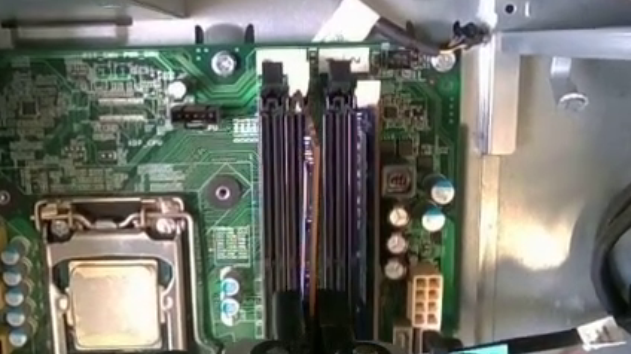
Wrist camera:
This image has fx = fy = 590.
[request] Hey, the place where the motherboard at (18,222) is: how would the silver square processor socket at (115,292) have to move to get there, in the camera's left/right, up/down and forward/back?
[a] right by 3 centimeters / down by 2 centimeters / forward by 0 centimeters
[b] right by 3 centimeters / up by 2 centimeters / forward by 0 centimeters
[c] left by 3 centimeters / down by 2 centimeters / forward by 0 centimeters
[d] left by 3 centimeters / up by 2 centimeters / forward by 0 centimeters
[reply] [d]
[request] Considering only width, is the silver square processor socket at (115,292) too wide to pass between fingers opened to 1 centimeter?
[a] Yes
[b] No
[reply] [a]
